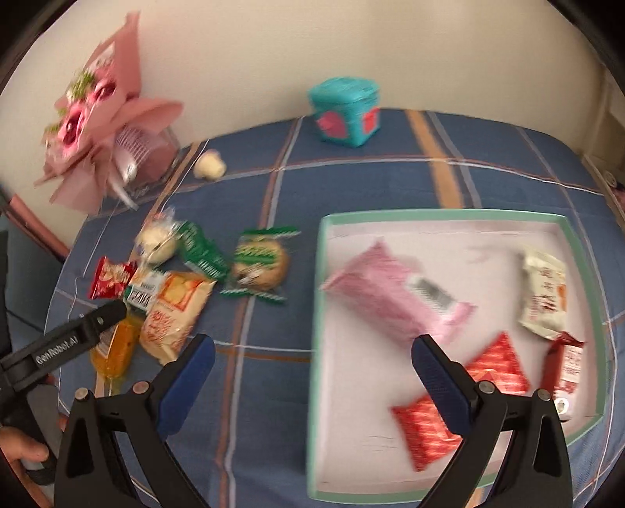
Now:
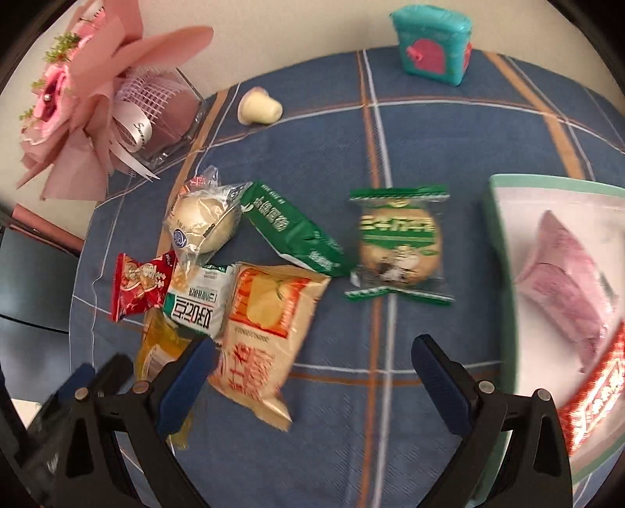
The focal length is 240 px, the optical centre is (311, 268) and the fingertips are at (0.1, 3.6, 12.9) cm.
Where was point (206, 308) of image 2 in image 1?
[148, 295]
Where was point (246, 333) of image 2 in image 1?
[162, 305]
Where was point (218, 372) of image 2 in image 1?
[142, 328]
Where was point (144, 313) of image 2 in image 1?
[111, 298]
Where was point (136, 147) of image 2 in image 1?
[124, 183]
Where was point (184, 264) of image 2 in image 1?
[140, 267]
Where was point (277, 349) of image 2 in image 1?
[176, 316]
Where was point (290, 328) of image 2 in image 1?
[186, 306]
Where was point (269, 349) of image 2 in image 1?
[172, 316]
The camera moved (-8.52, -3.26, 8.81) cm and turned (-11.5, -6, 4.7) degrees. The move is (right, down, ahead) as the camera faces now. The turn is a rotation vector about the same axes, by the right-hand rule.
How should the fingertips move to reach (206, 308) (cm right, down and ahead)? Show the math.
In image 1: (148, 295)
Lens distortion: too large to triangulate
Depth by eye ≈ 16.3 cm
Right of the camera ≈ -7.7 cm
Down from the camera ≈ 2.9 cm
From the fingertips = (right, down, depth) − fingertips = (-7.7, 2.9, 16.3) − (0.1, 3.6, 12.9) = (-7.8, -0.7, 3.4) cm
Would closing now pinch that exact spot? no
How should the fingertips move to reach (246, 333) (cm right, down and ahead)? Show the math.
In image 1: (162, 305)
Lens distortion: too large to triangulate
Depth by eye ≈ 13.2 cm
Right of the camera ≈ -3.8 cm
Down from the camera ≈ 3.8 cm
From the fingertips = (right, down, depth) − fingertips = (-3.8, 3.8, 13.2) − (0.1, 3.6, 12.9) = (-3.9, 0.2, 0.3) cm
Would closing now pinch that exact spot? maybe
